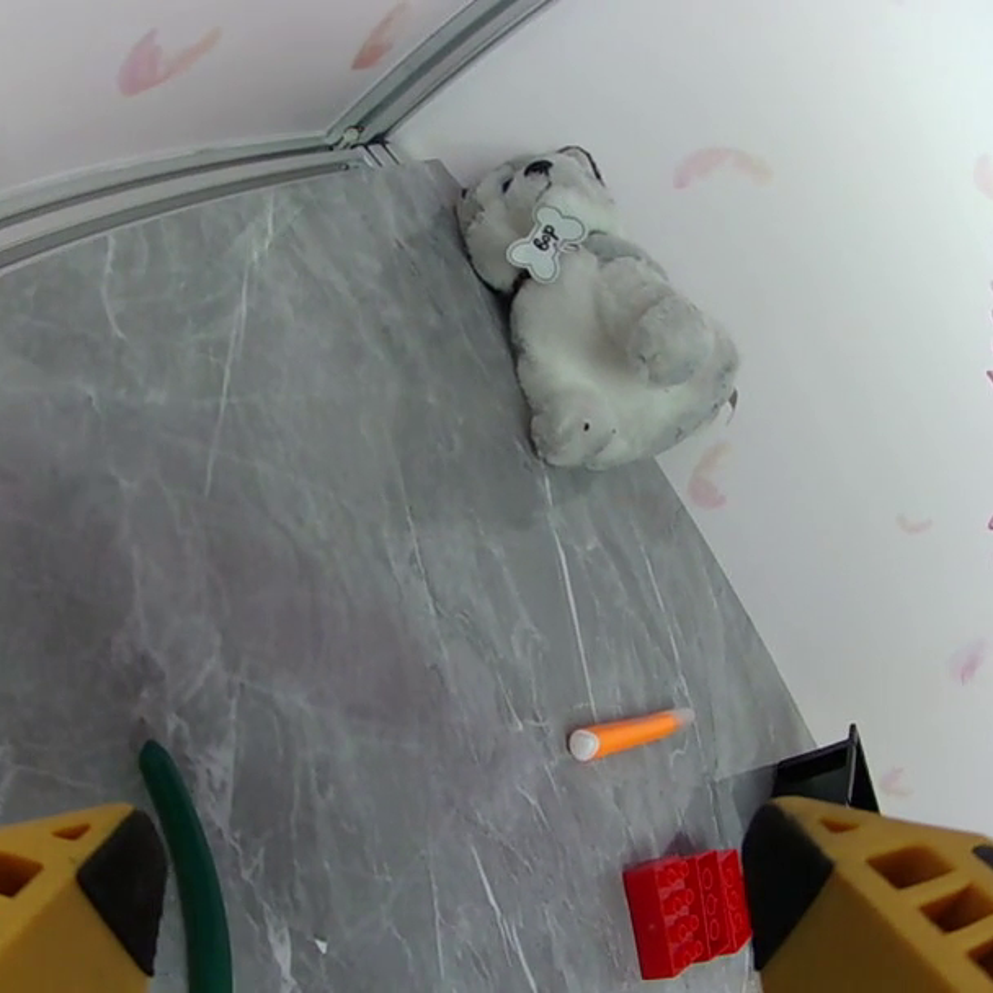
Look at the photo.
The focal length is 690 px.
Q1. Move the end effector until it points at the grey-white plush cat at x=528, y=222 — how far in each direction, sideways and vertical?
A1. 1.7 inches to the right and 2.4 inches up.

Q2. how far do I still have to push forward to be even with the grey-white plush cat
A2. It's 14.6 inches.

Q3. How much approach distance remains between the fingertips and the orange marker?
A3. The orange marker is 6.7 inches ahead.

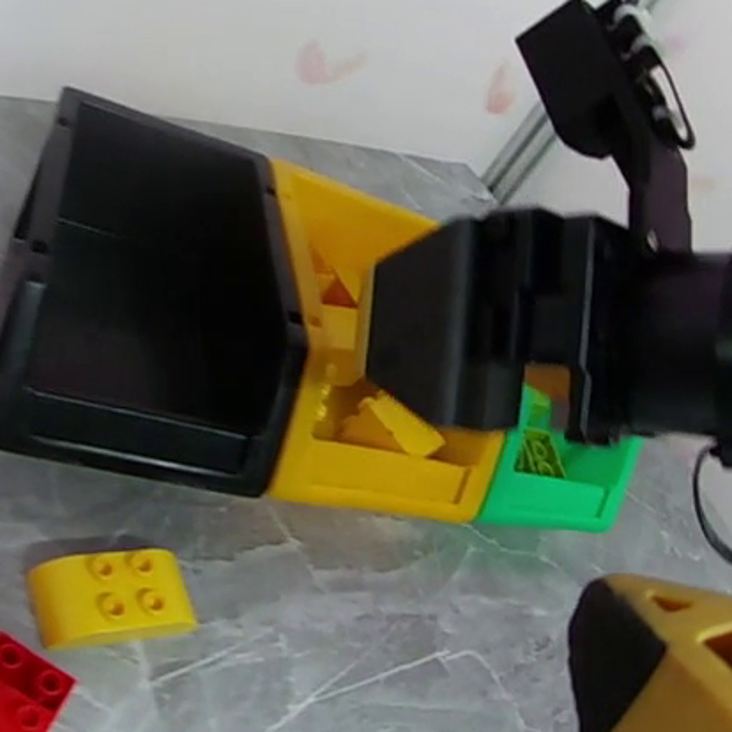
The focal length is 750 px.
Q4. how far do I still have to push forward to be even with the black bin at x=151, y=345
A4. It's 10.1 inches.

